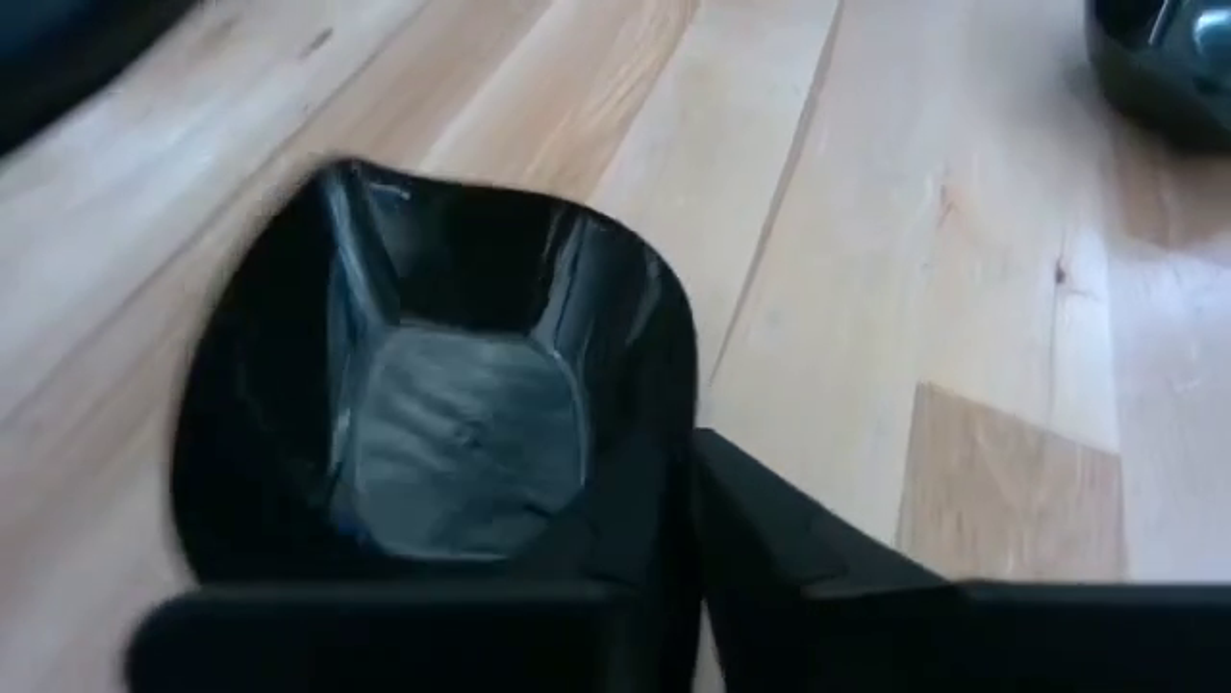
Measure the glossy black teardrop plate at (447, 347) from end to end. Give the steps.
True size ≈ 9.8 cm
Edge pixels: (190, 372), (694, 361)
Apparent size = √((694 − 190)² + (372 − 361)²) = 504 px
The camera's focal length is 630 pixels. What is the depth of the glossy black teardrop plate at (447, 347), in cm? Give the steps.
Depth = focal length × true size ÷ apparent size = 630 × 9.8 ÷ 504 = 12.2 cm
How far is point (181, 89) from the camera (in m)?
0.163
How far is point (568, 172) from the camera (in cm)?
16.2
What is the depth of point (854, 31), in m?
0.209
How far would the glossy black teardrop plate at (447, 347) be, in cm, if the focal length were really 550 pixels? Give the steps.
Depth = focal length × true size ÷ apparent size = 550 × 9.8 ÷ 504 = 10.7 cm
